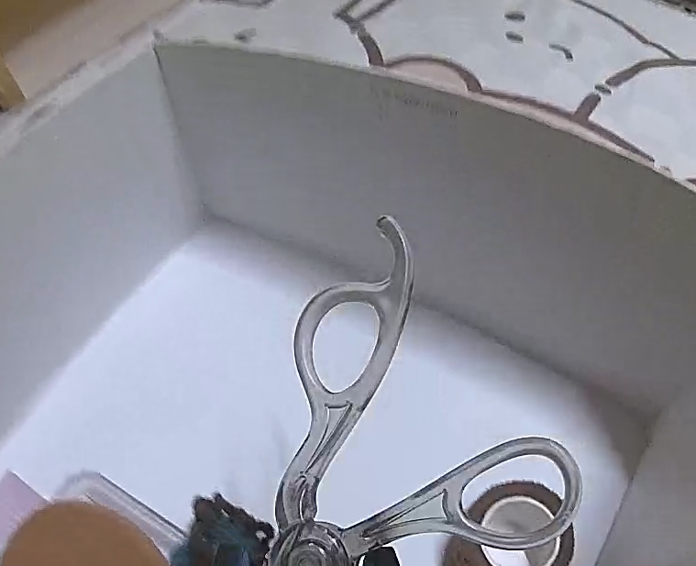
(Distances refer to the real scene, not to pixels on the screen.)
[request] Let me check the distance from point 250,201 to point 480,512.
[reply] I'd say 18.3cm.
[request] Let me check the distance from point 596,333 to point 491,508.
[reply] I'd say 8.2cm.
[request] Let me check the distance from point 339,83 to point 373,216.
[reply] I'd say 6.2cm.
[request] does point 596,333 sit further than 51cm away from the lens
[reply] No.
